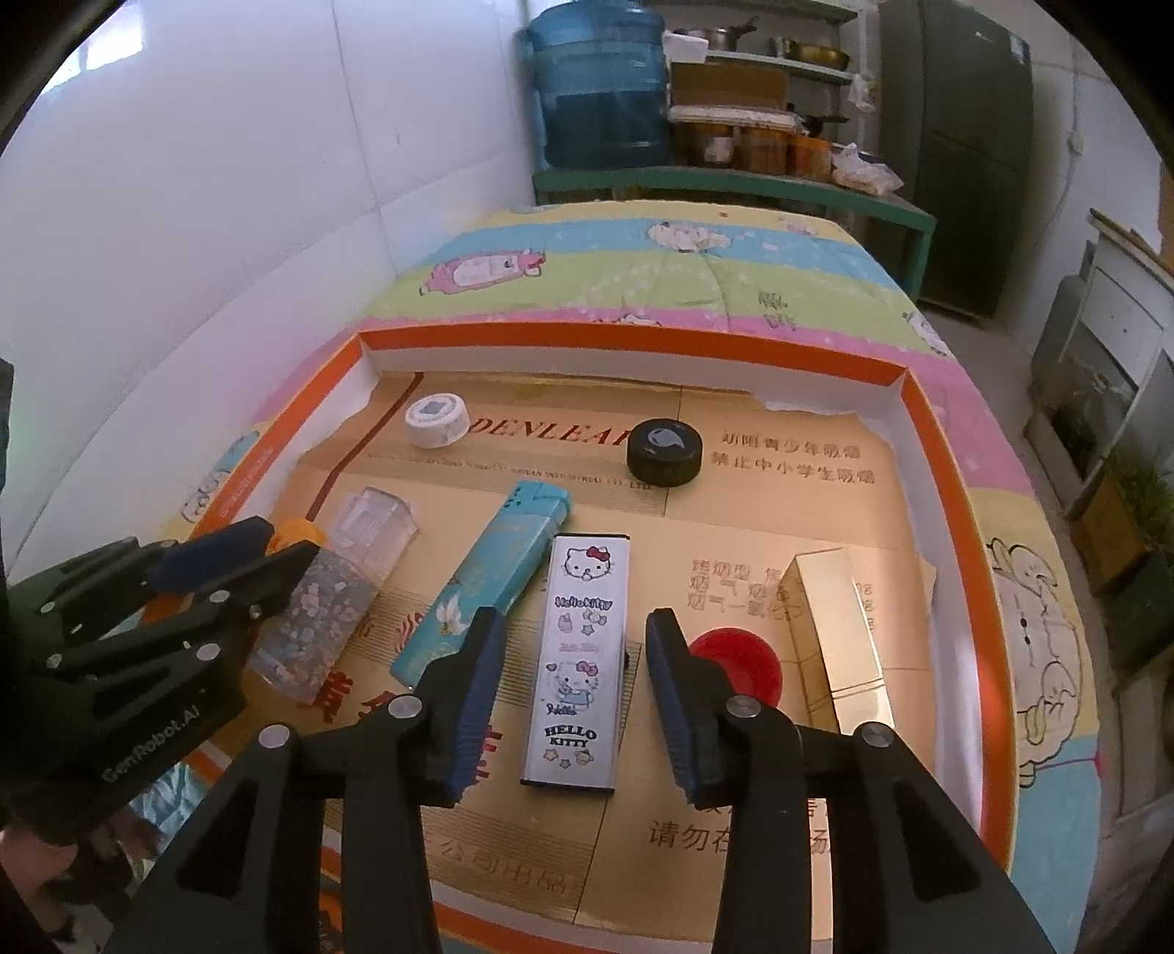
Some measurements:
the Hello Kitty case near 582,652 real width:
0.9 in.
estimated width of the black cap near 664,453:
1.1 in.
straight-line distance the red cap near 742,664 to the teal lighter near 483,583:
3.2 in.
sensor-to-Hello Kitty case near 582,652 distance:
4.7 in.
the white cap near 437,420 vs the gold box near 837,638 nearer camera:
The gold box.
